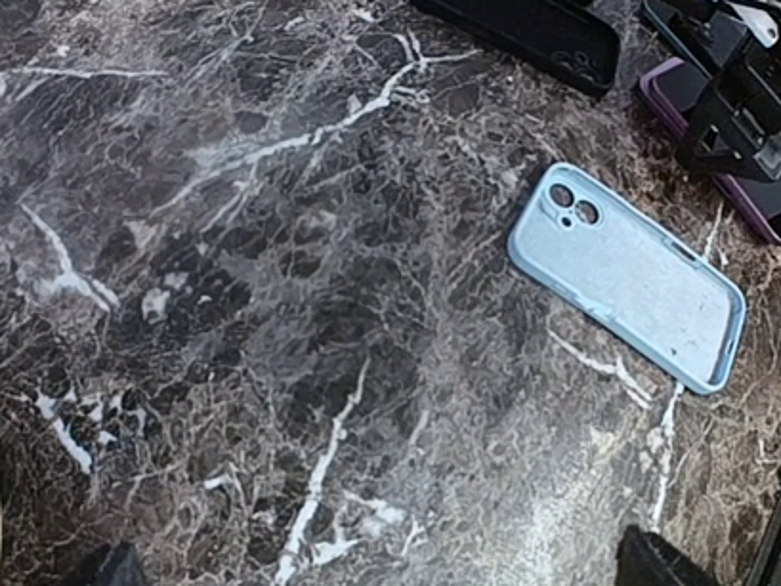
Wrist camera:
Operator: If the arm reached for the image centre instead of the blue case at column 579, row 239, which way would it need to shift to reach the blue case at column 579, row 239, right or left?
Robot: right
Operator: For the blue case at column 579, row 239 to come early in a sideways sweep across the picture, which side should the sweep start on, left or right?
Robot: right
